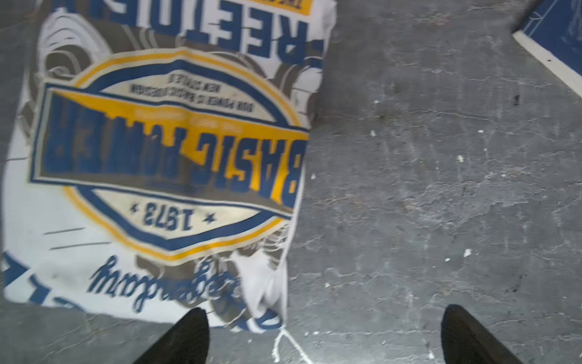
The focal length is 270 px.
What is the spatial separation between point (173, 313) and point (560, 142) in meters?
0.31

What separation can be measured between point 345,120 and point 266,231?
10.1 centimetres

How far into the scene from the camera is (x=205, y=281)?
190 millimetres

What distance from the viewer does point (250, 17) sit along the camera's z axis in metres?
0.17

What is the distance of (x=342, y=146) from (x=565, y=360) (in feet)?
0.76

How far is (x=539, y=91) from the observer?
0.647ft

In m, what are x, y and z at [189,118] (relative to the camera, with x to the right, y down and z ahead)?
(-0.062, -0.038, 0.181)

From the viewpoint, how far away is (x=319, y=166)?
0.711 feet

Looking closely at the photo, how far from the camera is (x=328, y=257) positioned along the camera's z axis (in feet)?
0.70

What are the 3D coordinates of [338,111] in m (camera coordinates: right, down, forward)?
(0.039, -0.053, 0.216)

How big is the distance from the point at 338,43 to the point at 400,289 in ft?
0.62

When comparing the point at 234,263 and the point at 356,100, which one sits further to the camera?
the point at 356,100

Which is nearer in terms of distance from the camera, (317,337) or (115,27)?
(115,27)

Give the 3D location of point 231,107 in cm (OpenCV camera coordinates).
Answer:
(-3.7, -4.5, 18.0)

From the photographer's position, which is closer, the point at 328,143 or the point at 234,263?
the point at 234,263

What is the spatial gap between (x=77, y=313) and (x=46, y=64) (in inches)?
6.69

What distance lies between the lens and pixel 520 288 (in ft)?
0.64

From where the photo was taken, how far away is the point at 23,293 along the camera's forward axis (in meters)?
0.20

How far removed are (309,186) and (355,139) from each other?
0.05 metres

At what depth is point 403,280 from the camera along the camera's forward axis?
0.679 ft

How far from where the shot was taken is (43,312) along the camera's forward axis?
241 mm
